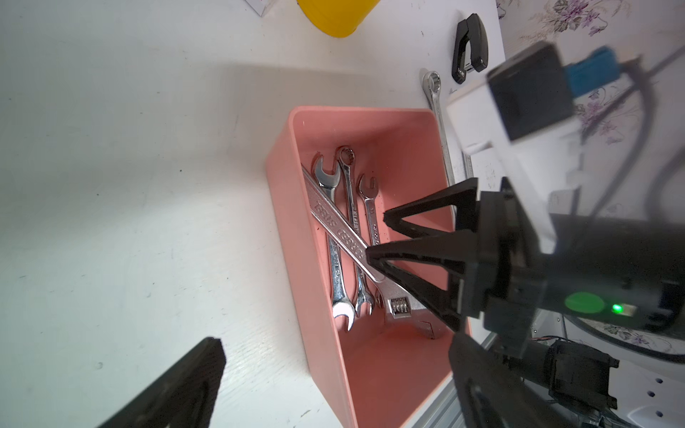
Estimate the distance between the camera and pixel (358, 265).
a. 541 mm
b. 254 mm
c. 174 mm
d. 371 mm
Answer: b
Which object, pixel (575, 369) or pixel (166, 376), has more distance to the camera?
a. pixel (166, 376)
b. pixel (575, 369)
Answer: b
Judging from the image, how far is pixel (166, 376) from pixel (575, 369)?
a. 545 mm
b. 372 mm
c. 799 mm
Answer: a
Who is nearer to the camera, pixel (56, 203) or pixel (279, 310)?
a. pixel (279, 310)
b. pixel (56, 203)
Answer: b
Which is the far one, pixel (562, 381) or pixel (152, 125)?
a. pixel (562, 381)
b. pixel (152, 125)
Answer: a
